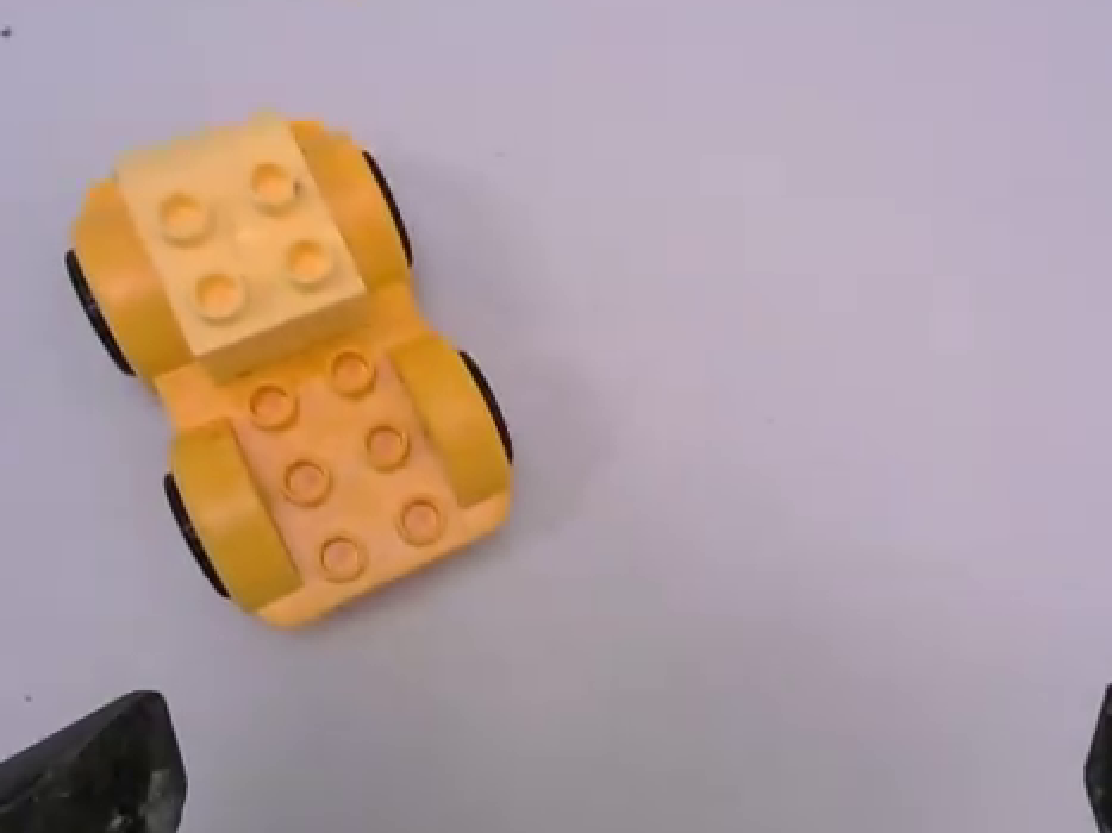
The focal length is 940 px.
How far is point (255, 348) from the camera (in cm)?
16.8
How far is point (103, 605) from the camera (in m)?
0.181
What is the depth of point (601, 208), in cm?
22.7
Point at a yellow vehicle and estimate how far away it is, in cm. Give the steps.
Position in the image: (308, 377)
Endpoints: (179, 141), (395, 579)
Size in pixels = √((395 − 179)² + (579 − 141)²) = 488 px
True size ≈ 8.9 cm
Depth = focal length × true size / size in pixels = 940 × 8.9 / 488 = 17.1 cm
